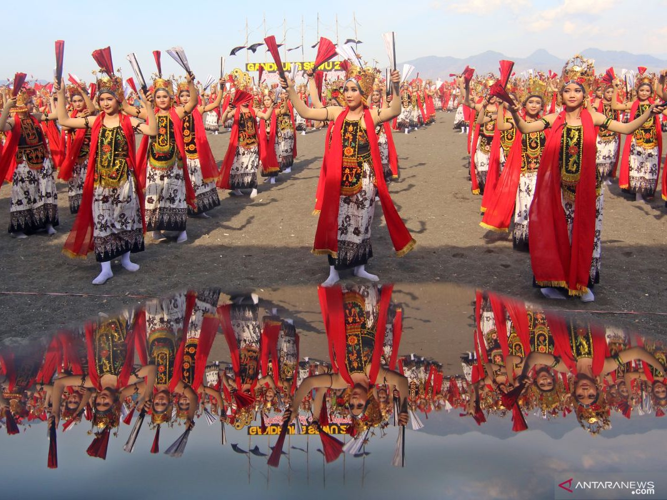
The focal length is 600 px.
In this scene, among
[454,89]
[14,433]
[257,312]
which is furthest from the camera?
[454,89]

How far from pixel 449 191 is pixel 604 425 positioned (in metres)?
7.60

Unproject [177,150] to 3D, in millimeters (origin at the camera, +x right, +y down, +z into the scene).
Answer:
(-1850, -1180, 7110)

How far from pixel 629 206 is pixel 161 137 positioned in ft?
22.1

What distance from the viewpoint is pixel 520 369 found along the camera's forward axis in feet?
12.4

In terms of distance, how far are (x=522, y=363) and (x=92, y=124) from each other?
4.51 m

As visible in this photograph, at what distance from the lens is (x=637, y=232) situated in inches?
296

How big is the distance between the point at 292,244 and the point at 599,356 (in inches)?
162

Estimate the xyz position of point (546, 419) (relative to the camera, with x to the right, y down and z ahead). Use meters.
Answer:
(1.12, 0.89, 3.15)

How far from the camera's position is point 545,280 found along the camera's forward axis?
5140 mm

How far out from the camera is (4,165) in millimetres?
7256

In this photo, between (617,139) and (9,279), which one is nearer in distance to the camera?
(9,279)

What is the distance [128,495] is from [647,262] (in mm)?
5613

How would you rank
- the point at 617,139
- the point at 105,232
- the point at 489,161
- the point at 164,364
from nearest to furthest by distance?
the point at 164,364
the point at 105,232
the point at 489,161
the point at 617,139

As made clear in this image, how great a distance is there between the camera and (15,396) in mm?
3548

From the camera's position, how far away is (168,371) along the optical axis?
3.81 m

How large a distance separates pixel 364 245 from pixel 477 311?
129cm

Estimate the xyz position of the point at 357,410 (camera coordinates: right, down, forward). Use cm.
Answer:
(13, 88, 329)

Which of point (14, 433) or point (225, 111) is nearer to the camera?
point (14, 433)

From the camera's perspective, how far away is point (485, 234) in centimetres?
753

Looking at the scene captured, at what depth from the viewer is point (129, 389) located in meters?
3.60

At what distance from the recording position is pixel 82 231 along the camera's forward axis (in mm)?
6070

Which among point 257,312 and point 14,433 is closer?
point 14,433
